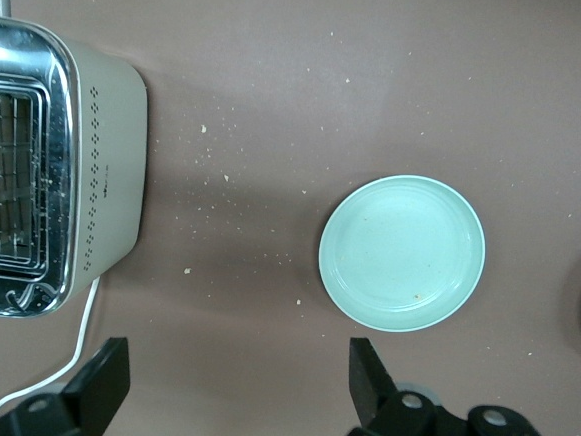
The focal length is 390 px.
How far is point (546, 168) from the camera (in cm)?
46.1
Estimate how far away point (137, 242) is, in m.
0.506
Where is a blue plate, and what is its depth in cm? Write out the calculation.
Position in the image: (402, 251)
Endpoints: (319, 253), (484, 253)
Size in the image = 484 - 319 = 165 px
Physical size ≈ 19.9 cm
Depth = focal length × physical size / size in the image = 390 × 19.9 / 165 = 47.0 cm
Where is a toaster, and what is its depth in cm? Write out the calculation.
Position in the image: (44, 113)
Endpoints: (43, 313), (44, 28)
Size in the image = √((44 - 43)² + (313 - 28)²) = 285 px
Physical size ≈ 23.3 cm
Depth = focal length × physical size / size in the image = 390 × 23.3 / 285 = 31.9 cm
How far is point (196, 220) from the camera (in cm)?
49.6
